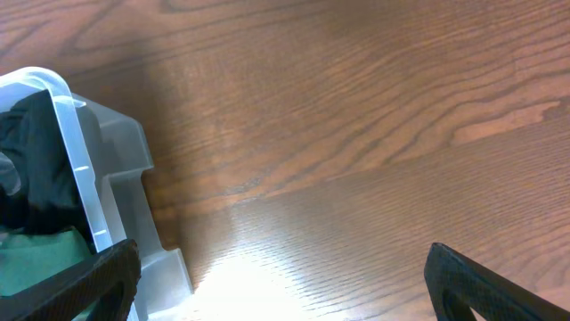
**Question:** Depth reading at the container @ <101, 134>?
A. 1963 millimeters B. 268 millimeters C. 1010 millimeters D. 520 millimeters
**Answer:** B. 268 millimeters

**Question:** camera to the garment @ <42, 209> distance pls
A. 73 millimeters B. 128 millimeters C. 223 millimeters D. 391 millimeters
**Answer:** C. 223 millimeters

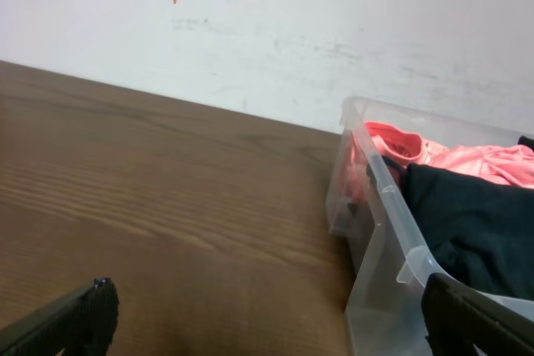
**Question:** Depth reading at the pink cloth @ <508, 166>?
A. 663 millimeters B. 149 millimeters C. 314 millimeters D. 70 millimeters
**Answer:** C. 314 millimeters

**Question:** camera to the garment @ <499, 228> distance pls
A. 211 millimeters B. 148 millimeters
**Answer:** A. 211 millimeters

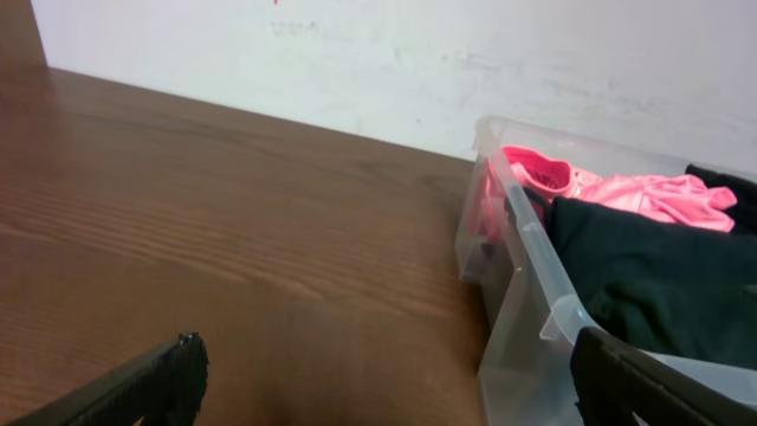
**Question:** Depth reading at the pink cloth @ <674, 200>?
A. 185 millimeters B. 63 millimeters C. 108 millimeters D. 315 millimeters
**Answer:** D. 315 millimeters

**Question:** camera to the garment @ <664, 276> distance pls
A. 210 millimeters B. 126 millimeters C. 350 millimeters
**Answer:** A. 210 millimeters

